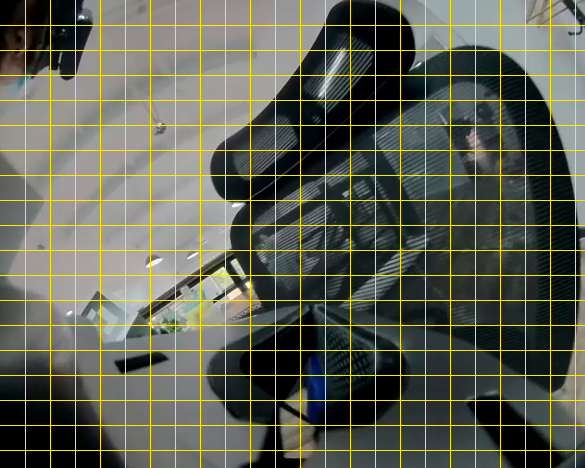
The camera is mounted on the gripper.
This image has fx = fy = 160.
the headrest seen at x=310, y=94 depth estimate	7.1 inches
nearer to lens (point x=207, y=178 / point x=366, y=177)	Point x=366, y=177
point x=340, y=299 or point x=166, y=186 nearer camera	Point x=340, y=299
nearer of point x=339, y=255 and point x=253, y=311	Point x=339, y=255
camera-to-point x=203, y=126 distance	111.0 inches
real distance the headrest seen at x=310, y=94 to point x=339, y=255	8.9 inches
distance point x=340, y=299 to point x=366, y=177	6.7 inches
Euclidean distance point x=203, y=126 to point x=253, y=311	150.8 inches
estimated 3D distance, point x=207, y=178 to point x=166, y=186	44.3 inches
